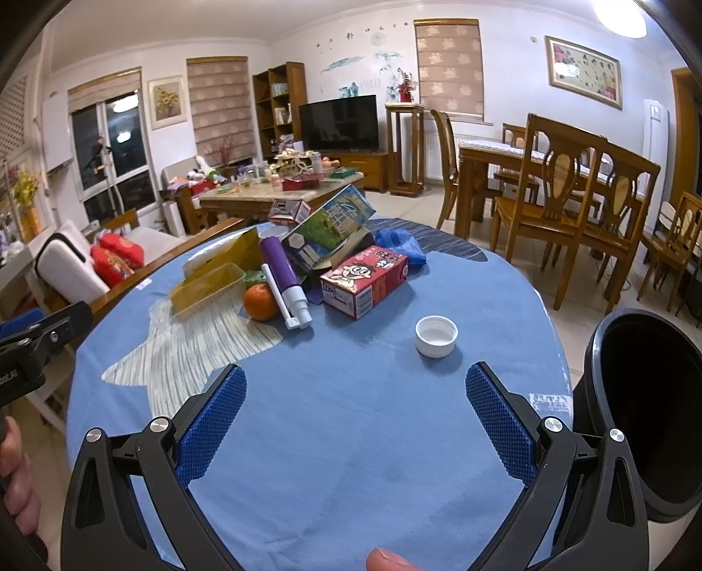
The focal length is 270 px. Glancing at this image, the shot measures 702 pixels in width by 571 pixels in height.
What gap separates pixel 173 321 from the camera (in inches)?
10.33

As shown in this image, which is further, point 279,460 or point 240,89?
point 240,89

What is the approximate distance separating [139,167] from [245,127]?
1.834 metres

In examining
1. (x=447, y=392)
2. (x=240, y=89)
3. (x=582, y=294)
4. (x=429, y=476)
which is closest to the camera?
(x=429, y=476)

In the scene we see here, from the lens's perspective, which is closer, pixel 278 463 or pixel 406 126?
pixel 278 463

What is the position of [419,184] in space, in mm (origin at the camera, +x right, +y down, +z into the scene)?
(814, -1330, 3008)

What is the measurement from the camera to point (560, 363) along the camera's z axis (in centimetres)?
17.8

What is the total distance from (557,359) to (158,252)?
1.857 metres

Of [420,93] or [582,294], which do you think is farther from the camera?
[420,93]

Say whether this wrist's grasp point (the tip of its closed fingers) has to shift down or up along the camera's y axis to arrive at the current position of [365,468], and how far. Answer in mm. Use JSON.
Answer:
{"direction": "down", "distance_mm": 70}

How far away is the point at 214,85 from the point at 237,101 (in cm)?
51.2

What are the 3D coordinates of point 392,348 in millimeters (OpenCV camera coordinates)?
(34, 45, 223)

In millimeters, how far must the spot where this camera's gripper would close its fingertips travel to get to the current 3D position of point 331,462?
73

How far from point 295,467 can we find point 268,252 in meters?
0.210

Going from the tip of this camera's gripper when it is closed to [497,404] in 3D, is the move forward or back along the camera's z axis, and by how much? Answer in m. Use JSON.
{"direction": "back", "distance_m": 0.051}

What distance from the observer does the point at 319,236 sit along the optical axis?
305 millimetres

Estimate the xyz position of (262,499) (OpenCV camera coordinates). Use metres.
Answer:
(-0.055, 0.126, 0.127)

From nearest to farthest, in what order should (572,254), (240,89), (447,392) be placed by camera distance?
(447,392), (572,254), (240,89)

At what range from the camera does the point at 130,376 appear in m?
0.199

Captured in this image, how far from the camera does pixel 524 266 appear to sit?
1679mm

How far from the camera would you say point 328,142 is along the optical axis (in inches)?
130.84

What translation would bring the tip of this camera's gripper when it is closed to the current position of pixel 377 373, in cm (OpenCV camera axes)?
(1.8, 2.4, 7.5)

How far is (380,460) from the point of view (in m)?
0.147

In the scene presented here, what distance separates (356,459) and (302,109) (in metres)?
4.187

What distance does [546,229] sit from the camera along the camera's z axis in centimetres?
110.0

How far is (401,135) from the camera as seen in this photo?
2.974m

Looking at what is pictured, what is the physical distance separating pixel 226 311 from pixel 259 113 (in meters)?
4.631
